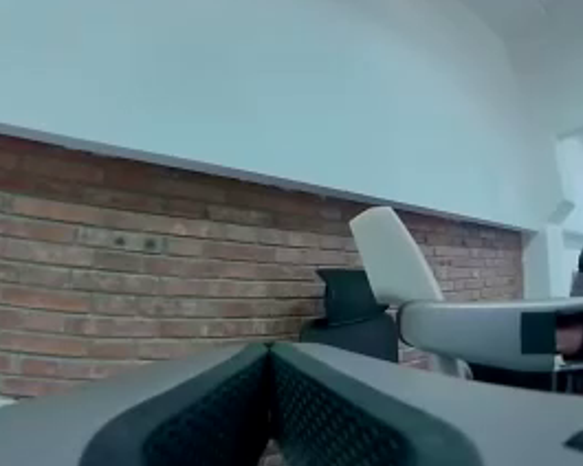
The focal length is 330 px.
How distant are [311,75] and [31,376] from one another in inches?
49.08

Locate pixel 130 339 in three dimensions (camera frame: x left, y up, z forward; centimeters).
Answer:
(42.5, -29.9, 83.4)

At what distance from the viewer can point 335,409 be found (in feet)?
0.272

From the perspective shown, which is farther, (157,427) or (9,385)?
(9,385)

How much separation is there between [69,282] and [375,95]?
1252 mm

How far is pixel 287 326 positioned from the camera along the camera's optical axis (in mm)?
1101

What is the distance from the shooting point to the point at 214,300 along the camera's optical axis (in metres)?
0.975

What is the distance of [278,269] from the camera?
110.1 centimetres

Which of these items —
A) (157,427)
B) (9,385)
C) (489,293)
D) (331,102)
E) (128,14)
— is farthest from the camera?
(489,293)

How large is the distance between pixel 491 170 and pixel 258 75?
1.497 meters

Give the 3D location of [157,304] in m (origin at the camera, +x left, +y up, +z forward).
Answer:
(0.367, -0.206, 0.881)

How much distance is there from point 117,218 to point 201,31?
0.611m

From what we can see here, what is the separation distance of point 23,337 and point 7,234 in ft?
0.873

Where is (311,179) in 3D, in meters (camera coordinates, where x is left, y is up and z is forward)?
(-0.064, 0.169, 1.036)

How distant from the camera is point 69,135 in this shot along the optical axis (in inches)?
25.91

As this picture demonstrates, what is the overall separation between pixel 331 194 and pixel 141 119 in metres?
0.673

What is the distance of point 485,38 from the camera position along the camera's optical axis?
82.08 inches

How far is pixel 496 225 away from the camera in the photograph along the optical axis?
1812mm

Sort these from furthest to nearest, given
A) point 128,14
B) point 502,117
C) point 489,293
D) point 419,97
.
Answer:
1. point 502,117
2. point 489,293
3. point 419,97
4. point 128,14

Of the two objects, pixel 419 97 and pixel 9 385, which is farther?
pixel 419 97

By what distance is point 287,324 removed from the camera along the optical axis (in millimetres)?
1101

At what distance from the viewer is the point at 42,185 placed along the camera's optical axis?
0.729 metres

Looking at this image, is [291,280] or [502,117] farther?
[502,117]
